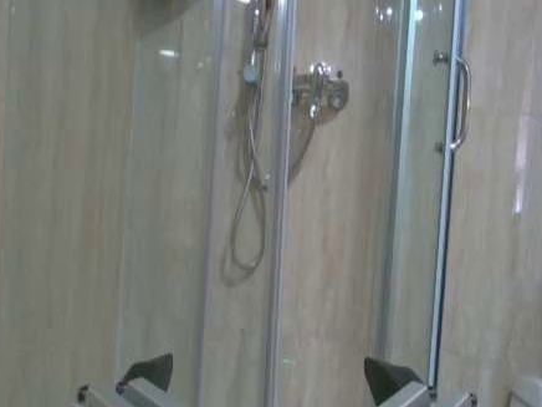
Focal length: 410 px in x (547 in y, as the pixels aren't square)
Point x=71, y=332 or point x=532, y=387: which one is nearer the camera?

point x=71, y=332

How far is point x=305, y=306 from where the picture was taken (metres)? Roughly is fine.

1.3 m

Tell me the distance from the viewpoint to point x=473, y=334. (Unit: metres) Roughly is fine.

1.3 m

Which lies at the greater depth: point x=105, y=218 or point x=336, y=169?

point x=336, y=169

Calculate the distance from point x=347, y=202 to point x=532, y=387. (Unit: metres) Roughly is fine.

0.6 m

